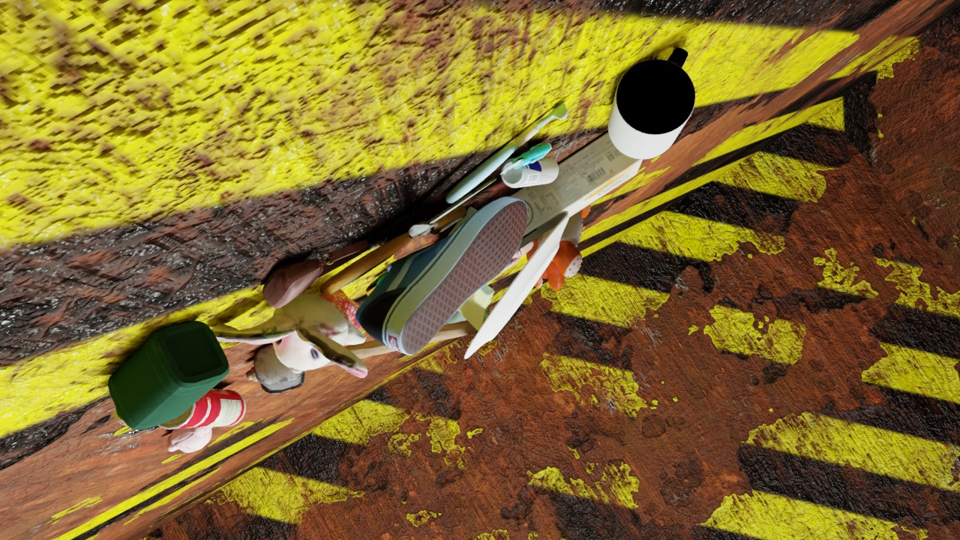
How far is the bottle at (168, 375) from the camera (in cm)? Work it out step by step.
Opposite edges: (118, 415), (214, 333)
True size parallel to the image plane ≈ 11.4 cm
Size in pixels = √((214 − 118)² + (415 − 333)²) = 126 px
Focal length ≈ 690 px
Depth = focal length × true size / size in pixels = 690 × 11.4 / 126 = 62.4 cm
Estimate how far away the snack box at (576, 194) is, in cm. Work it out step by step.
Opposite edges: (520, 241), (640, 164)
True size parallel to the image plane ≈ 19.6 cm
Size in pixels = √((640 − 520)² + (241 − 164)²) = 143 px
Depth = focal length × true size / size in pixels = 690 × 19.6 / 143 = 94.6 cm
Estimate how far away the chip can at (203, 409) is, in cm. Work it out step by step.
Opposite edges: (159, 425), (239, 421)
True size parallel to the image plane ≈ 10.1 cm
Size in pixels = √((239 − 159)² + (425 − 421)²) = 80 px
Depth = focal length × true size / size in pixels = 690 × 10.1 / 80 = 87.1 cm
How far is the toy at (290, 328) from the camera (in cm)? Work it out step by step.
Opposite edges: (211, 327), (364, 342)
True size parallel to the image plane ≈ 16.4 cm
Size in pixels = √((364 − 211)² + (342 − 327)²) = 154 px
Depth = focal length × true size / size in pixels = 690 × 16.4 / 154 = 73.5 cm
